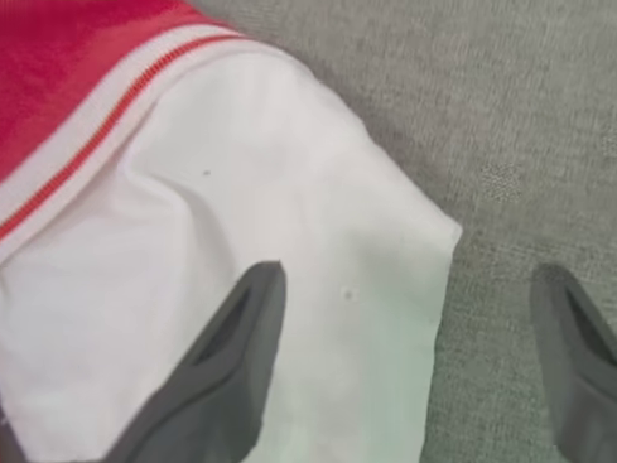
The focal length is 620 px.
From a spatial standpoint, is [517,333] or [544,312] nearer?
[544,312]

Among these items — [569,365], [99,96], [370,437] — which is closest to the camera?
[569,365]

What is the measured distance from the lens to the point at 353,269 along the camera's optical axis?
0.129m

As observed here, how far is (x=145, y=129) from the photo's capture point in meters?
0.142

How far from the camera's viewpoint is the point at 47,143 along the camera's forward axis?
15.5 centimetres

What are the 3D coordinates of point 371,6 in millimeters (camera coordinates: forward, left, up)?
(172, -18, 63)

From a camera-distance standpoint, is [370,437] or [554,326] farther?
[370,437]

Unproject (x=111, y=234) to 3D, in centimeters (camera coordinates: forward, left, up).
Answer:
(14.5, 4.2, 0.0)

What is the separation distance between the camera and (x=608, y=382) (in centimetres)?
8.0

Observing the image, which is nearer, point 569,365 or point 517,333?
point 569,365

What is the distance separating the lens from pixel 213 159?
0.141m

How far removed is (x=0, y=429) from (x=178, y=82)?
0.337 ft

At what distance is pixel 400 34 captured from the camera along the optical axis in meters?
0.167

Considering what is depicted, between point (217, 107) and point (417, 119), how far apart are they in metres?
0.052

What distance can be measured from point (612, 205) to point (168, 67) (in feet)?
0.353

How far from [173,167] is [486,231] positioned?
0.243 ft

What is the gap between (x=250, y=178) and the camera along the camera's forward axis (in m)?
0.139

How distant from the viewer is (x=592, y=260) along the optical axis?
0.140 m

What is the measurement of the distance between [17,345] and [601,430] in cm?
12.7

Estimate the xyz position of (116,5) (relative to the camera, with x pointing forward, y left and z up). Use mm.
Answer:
(155, 46, 55)

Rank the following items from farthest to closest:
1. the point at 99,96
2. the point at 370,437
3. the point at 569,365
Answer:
the point at 99,96, the point at 370,437, the point at 569,365

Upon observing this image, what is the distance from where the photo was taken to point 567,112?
149 millimetres

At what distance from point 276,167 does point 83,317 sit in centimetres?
5.3
